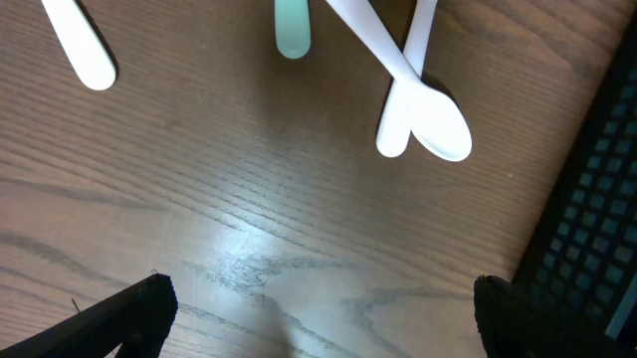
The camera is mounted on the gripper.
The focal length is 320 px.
Q: TCP to the white spoon at (439, 127), side/vertical/depth components?
A: Right: 8.0 centimetres / up: 0.8 centimetres / forward: 13.9 centimetres
Q: The long white handle at (87, 55) right of the gripper?
A: No
Q: After going 10 centimetres forward, am I still short of the long white handle at (87, 55)?
A: Yes
Q: Determine, in the wrist camera frame, whether the TCP must shift up or down to point straight at the long white handle at (87, 55).
A: Up
